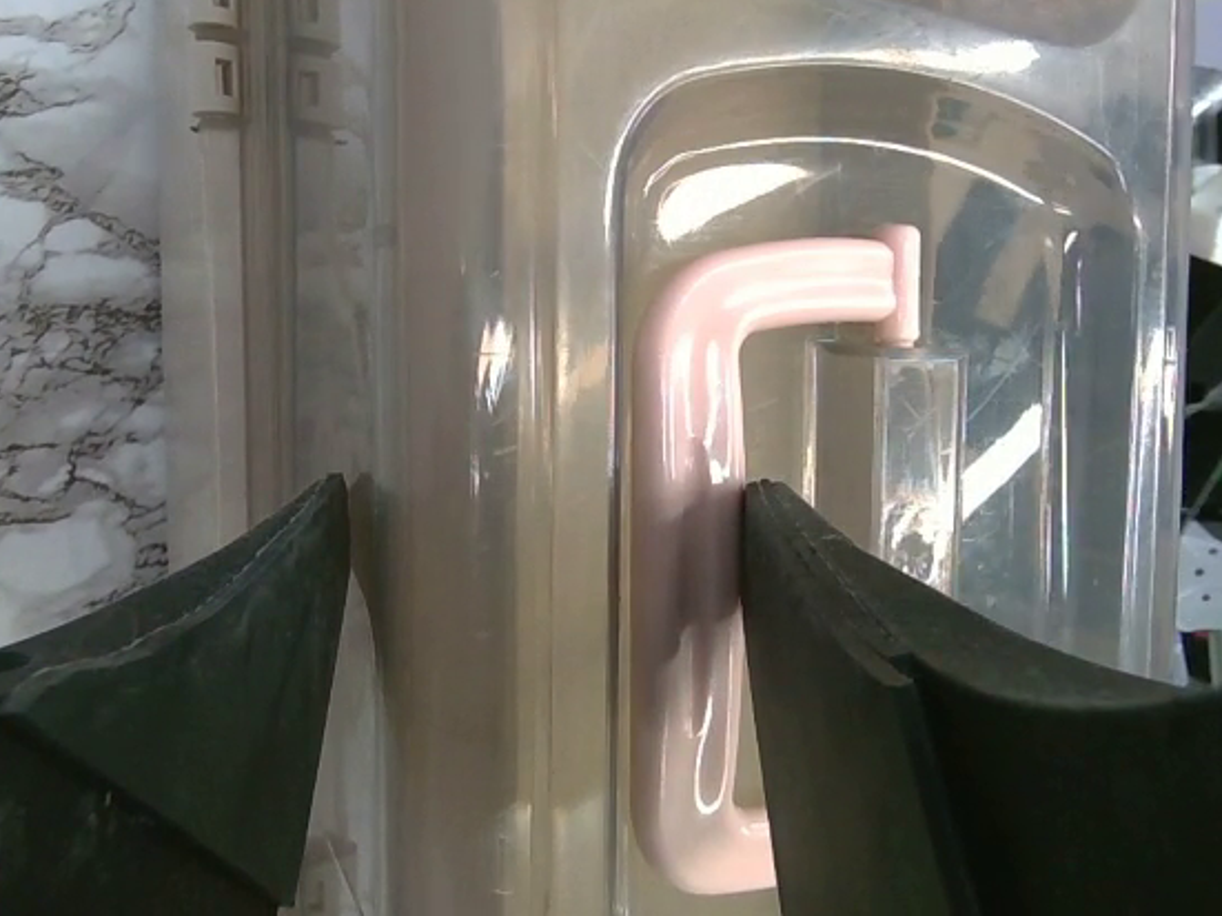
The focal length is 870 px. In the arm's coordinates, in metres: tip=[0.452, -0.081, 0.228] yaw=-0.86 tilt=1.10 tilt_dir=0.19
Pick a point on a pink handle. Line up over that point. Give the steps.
Pink handle: at (708, 843)
Going straight down, the gripper lands at: (556, 503)
Gap right in the image ≈ 0.019 m
Gap up in the image ≈ -0.059 m
Image right, in the arm's axes = (cos(yaw), sin(yaw)) = (cos(-0.86), sin(-0.86)) = (0.652, -0.758)
Image up, in the arm's axes = (-sin(yaw), cos(yaw)) = (0.758, 0.652)
Move = gap right × image right + gap up × image up = 0.019 × (0.652, -0.758) + (-0.059) × (0.758, 0.652) = (-0.032, -0.053) m
New position = tip + move = (0.452, -0.081) + (-0.032, -0.053) = (0.420, -0.134) m
Distance to move = √((-0.032)² + (-0.053)²) = 0.062 m
Lined up before moving (within 0.02 m)? 0.062 ≥ 0.02, so no
